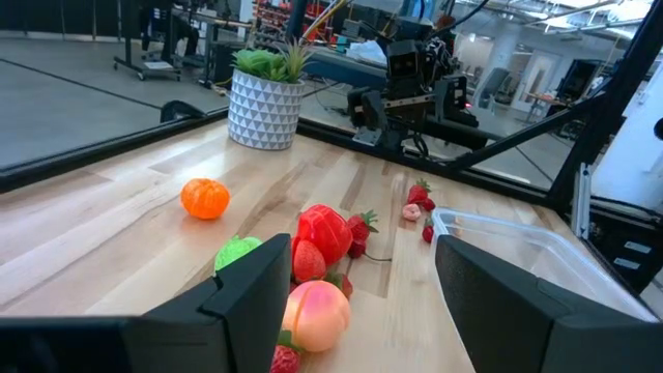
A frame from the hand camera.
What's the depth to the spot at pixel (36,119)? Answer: 249.7 cm
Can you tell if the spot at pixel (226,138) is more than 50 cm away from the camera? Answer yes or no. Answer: yes
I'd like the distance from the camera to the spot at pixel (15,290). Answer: 25.5 cm
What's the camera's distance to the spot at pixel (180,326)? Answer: 4.4 cm
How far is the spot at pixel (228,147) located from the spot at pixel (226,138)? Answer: 4.5 cm
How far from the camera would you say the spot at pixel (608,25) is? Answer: 348.1 cm
